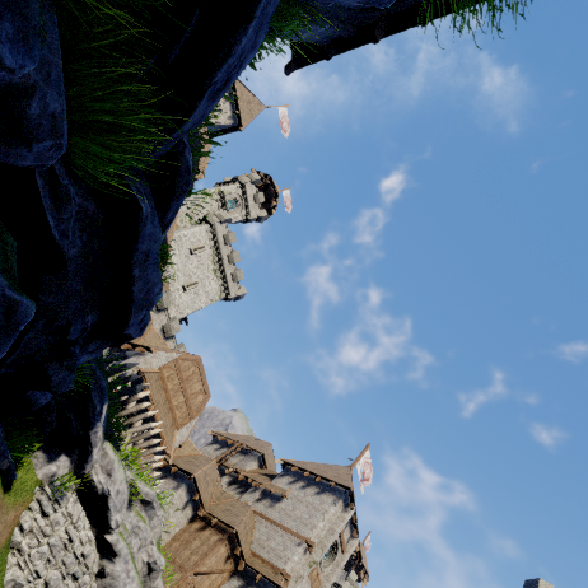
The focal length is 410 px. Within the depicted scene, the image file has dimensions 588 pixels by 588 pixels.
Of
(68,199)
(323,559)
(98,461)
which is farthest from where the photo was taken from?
(323,559)

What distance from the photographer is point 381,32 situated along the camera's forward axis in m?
11.2

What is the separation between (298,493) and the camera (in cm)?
3079

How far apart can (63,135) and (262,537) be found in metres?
30.3

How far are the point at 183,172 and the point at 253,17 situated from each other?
251 cm

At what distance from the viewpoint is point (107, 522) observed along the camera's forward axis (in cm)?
1194

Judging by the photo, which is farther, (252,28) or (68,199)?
(68,199)

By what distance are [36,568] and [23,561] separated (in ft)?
1.41

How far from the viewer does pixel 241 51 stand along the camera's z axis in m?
4.31

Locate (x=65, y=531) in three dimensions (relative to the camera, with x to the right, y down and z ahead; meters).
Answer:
(-6.47, 6.72, 10.49)

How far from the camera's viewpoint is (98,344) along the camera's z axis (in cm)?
701

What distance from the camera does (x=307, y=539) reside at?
86.4 ft

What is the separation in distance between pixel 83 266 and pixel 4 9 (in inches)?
152

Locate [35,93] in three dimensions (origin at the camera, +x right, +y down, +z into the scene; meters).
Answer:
(-1.81, -1.38, 2.85)

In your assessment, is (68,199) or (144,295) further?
(144,295)

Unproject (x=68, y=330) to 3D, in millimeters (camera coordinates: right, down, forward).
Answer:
(-3483, 572, 5991)

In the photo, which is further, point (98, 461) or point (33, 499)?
point (98, 461)

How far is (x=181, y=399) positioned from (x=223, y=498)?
9.59 meters

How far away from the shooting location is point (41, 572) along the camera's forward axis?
32.6 feet

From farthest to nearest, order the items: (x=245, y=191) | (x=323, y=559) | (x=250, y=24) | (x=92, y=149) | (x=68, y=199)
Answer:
(x=245, y=191)
(x=323, y=559)
(x=68, y=199)
(x=250, y=24)
(x=92, y=149)

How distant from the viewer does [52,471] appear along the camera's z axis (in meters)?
10.4

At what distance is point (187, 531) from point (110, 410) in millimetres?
17540

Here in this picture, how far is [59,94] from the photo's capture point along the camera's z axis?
3.02 metres
